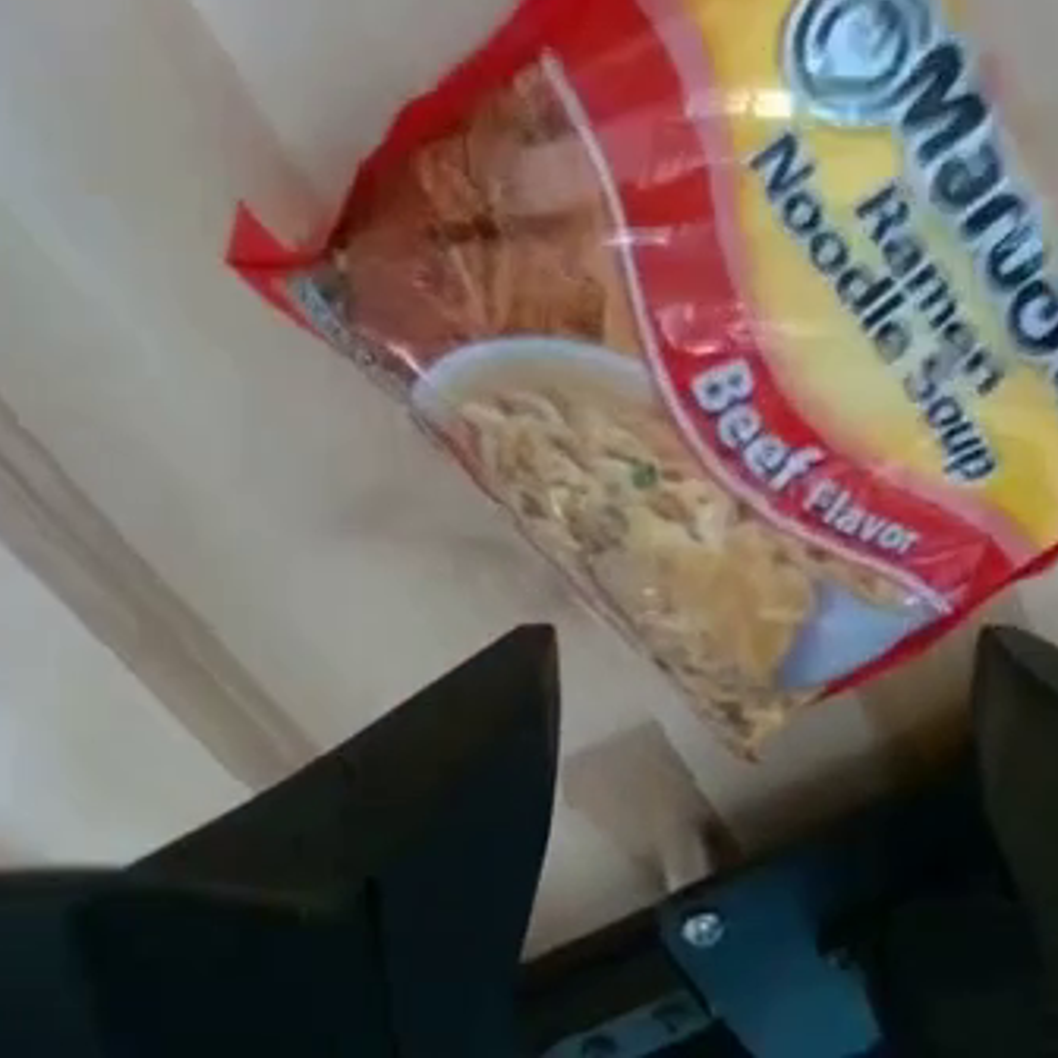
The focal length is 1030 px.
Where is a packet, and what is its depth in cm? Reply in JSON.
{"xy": [681, 269], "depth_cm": 15.1}
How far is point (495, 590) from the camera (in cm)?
21.4
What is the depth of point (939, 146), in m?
0.15
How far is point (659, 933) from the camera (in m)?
0.25
